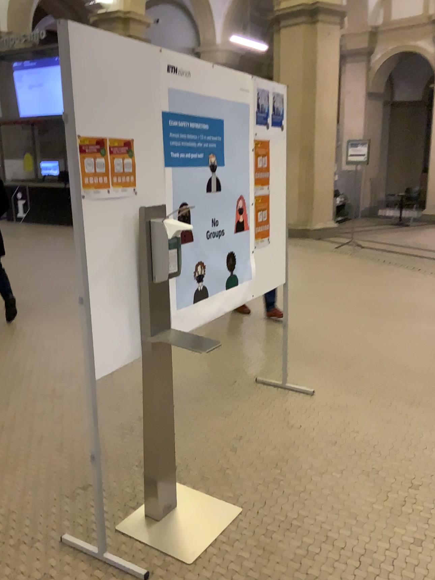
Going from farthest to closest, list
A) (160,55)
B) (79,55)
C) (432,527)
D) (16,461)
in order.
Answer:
1. (16,461)
2. (432,527)
3. (160,55)
4. (79,55)

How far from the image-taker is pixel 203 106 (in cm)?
243

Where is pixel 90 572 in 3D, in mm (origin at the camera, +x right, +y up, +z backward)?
(-477, -1057, -2031)

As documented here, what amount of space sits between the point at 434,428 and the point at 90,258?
7.33 ft

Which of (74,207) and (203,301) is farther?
(203,301)

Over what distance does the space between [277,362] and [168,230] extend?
2244 millimetres

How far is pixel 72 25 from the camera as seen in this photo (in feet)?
5.65

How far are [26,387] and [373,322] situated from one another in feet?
10.0

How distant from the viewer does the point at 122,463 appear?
2736 mm

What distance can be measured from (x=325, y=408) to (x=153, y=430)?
1421 millimetres

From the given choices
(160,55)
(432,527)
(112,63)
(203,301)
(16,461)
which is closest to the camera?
(112,63)

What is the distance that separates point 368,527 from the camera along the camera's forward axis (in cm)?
225

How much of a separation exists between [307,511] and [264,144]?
192cm

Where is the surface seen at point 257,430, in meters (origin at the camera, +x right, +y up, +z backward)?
(0.23, -0.80, -3.07)

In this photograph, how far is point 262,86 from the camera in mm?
2932

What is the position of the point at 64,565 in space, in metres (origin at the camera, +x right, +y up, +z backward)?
(-0.58, -1.05, -2.07)

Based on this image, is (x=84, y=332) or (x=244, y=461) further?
(x=244, y=461)

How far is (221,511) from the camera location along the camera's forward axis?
2362 mm

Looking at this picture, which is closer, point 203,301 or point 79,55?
point 79,55

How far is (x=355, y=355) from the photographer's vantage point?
4.20 metres

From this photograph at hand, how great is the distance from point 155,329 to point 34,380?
79.7 inches

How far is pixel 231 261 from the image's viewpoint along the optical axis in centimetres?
282

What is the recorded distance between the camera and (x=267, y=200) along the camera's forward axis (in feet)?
10.3
